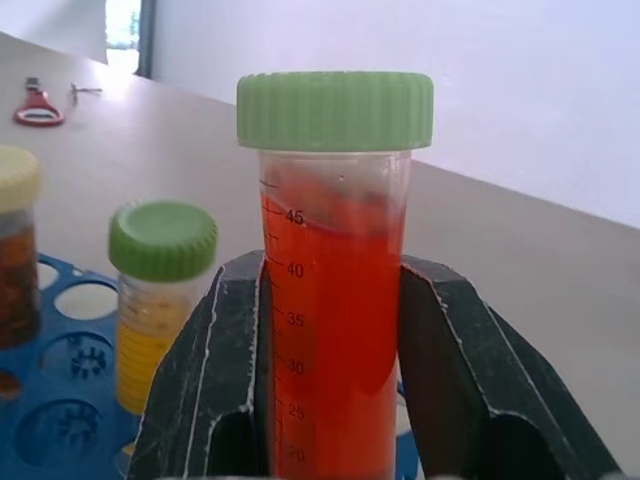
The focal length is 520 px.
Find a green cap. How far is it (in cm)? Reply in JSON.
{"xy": [342, 111], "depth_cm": 7.5}
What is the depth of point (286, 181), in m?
0.08
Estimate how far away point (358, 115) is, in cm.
7.5
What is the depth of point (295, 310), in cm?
8.8
